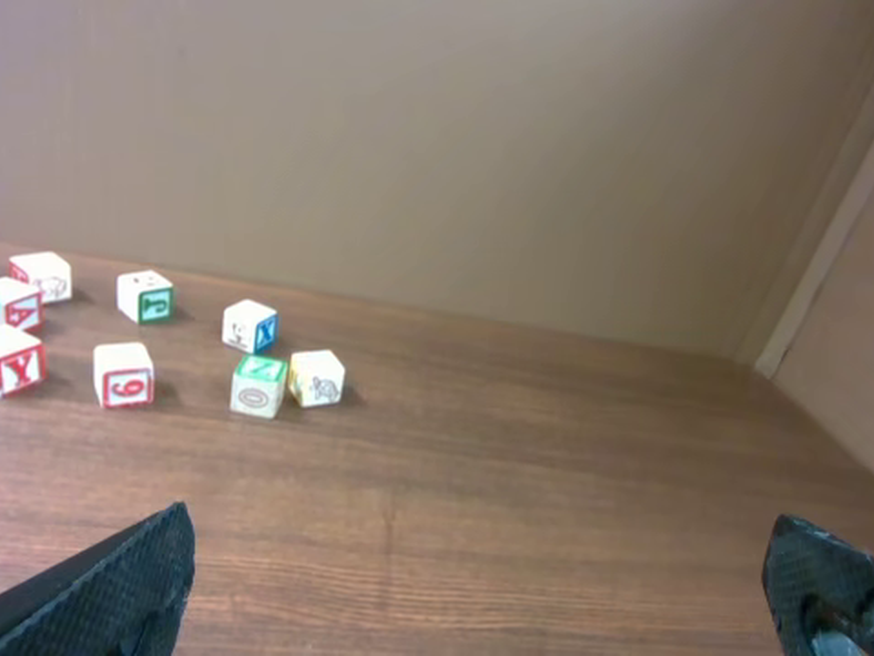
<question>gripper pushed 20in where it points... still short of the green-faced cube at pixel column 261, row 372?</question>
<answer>Nope.</answer>
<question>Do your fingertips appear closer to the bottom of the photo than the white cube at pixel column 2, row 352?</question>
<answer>Yep.</answer>
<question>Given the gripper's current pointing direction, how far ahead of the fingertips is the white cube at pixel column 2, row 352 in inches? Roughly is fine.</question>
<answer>10</answer>
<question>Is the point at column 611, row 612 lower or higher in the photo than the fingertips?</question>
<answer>Lower.</answer>
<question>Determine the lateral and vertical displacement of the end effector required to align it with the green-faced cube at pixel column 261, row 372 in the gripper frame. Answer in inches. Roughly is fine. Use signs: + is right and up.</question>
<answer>(-6, -5)</answer>
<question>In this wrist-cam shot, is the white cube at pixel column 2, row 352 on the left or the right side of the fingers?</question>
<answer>left</answer>
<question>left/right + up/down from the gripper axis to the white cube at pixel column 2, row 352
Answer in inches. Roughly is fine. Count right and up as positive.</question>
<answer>(-12, -4)</answer>
